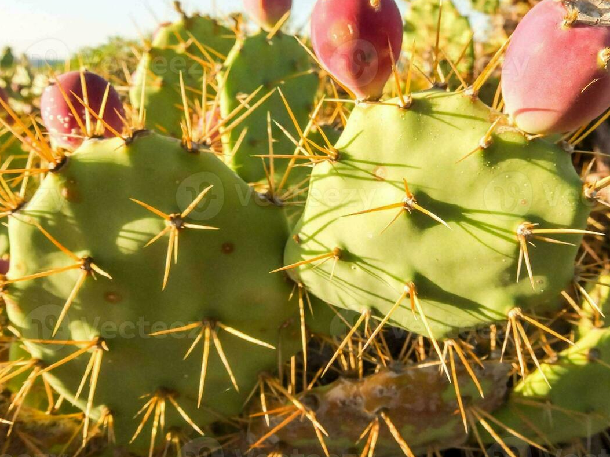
### Give me the depth of the surface at (33, 212). (in millimetres)
324

### The prickly pear cactus located at (134, 273) — depth (millimetres)?
331

### Nearer to camera: the pink prickly pear fruit located at (568, 63), or the surface at (248, 123)?
pink prickly pear fruit located at (568, 63)

### Compute the depth difference, the surface at (270, 124) minus the surface at (258, 373). (in millimetres)
76

### I'm wondering how far the prickly pear cactus located at (134, 273) is from the pink prickly pear fruit located at (568, 63). (in millimetres)
201

